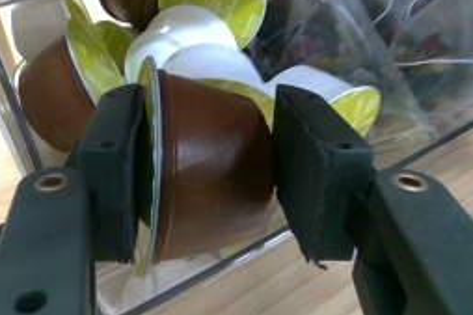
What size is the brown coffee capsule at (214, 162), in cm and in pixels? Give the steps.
Actual span ≈ 3.9 cm
Edges: (212, 248), (217, 88)
Span in the image = √((217 − 212)² + (248 − 88)²) = 160 px
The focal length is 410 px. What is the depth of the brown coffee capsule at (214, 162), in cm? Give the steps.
Distance = focal length × actual span / span in the image = 410 × 3.9 / 160 = 10.0 cm
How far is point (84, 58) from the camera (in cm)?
13.8
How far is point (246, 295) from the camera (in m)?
0.181
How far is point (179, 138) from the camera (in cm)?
8.8
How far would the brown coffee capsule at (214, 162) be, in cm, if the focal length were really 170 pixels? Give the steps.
Distance = focal length × actual span / span in the image = 170 × 3.9 / 160 = 4.1 cm
